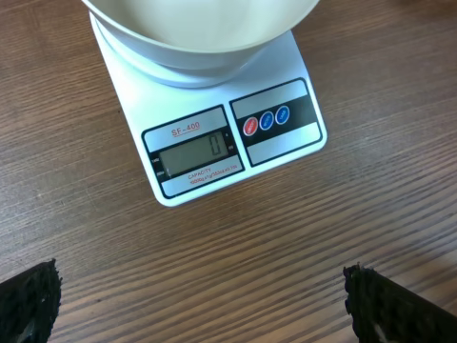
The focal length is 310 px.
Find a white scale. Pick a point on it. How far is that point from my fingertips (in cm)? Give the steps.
Where the fingertips would meet: at (207, 281), depth ~ 9.5 cm
White scale: at (223, 131), depth ~ 24.3 cm
Forward = object depth - fingertip depth = 24.3 - 9.5 = 14.8 cm
Right of the fingertips ~ 1.1 cm
Down from the fingertips ~ -6.5 cm
Distance = sqrt(forward**2 + right**2 + down**2) = sqrt(14.8**2 + 1.1**2 + (-6.5)**2) = 16.2 cm
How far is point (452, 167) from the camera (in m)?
0.29
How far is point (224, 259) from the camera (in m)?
0.26
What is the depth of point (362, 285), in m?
0.09
